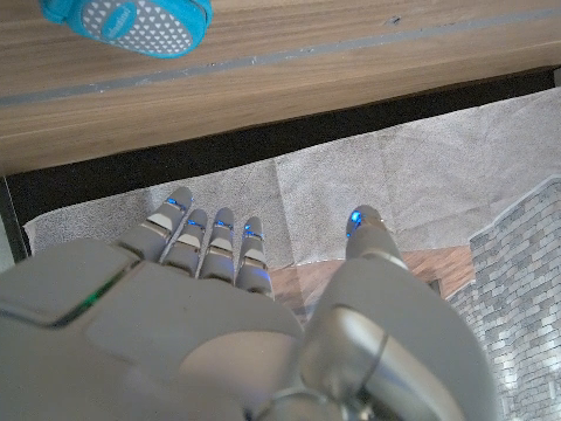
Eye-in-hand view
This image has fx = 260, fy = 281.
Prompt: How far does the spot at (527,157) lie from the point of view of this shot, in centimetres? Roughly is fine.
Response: Close to 61 cm.

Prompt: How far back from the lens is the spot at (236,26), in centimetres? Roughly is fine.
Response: That's 22 cm.

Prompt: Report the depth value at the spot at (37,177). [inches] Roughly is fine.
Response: The camera is 18 in from the spot at (37,177).

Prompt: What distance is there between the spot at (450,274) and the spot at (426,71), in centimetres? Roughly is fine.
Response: Around 38 cm, point to point.

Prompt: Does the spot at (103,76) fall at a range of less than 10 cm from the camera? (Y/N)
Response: N

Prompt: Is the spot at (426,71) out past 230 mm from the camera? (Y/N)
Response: Y

